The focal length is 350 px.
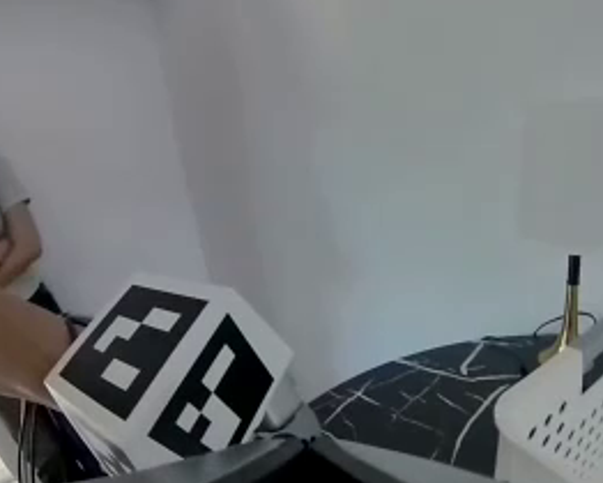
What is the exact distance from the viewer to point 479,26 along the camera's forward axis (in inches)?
20.47

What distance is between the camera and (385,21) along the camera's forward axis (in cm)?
64.6

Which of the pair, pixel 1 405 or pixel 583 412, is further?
pixel 1 405

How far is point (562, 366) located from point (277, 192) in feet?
3.02

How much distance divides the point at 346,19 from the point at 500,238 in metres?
0.57

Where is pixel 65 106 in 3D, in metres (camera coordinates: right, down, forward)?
(-0.885, -0.519, 1.145)

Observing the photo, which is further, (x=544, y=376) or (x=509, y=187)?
(x=509, y=187)

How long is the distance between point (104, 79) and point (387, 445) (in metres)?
1.53

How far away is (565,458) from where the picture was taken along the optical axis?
0.579 feet

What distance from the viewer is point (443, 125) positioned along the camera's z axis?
24.54 inches

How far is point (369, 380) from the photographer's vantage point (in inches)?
22.00

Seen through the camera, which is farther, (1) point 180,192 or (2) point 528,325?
(1) point 180,192

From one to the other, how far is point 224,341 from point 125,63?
5.103 feet

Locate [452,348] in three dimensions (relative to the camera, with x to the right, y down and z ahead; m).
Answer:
(0.279, 0.195, 0.590)

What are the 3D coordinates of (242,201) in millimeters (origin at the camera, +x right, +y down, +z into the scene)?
(-200, -138, 1176)

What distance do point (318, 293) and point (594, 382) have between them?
848mm

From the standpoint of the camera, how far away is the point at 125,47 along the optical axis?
4.184 feet

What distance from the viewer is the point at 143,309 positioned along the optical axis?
137 mm

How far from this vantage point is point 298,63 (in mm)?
842

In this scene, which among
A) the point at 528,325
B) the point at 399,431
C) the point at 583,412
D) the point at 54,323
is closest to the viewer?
the point at 54,323

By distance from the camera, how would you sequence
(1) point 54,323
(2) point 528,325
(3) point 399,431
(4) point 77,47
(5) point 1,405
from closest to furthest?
1. (1) point 54,323
2. (3) point 399,431
3. (2) point 528,325
4. (5) point 1,405
5. (4) point 77,47

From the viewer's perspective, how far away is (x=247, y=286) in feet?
4.26

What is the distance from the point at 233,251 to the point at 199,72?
0.67 metres
